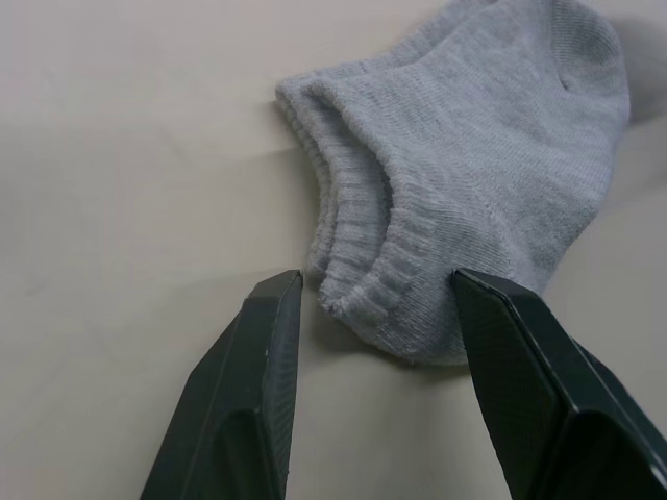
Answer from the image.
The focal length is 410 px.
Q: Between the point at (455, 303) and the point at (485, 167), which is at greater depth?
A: The point at (485, 167).
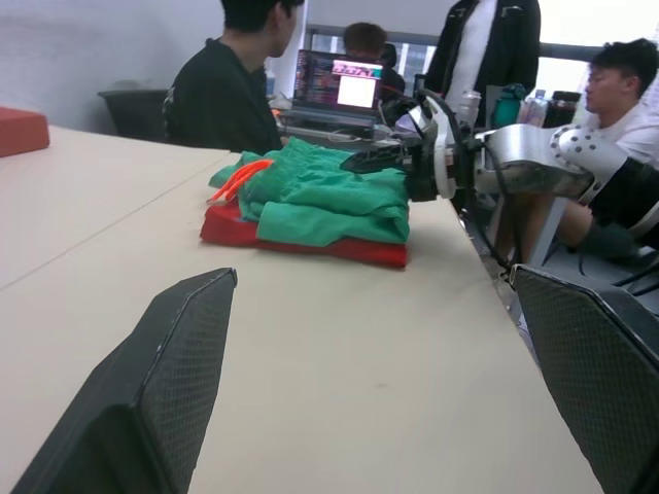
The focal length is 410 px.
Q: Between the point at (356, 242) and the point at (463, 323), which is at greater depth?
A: The point at (356, 242).
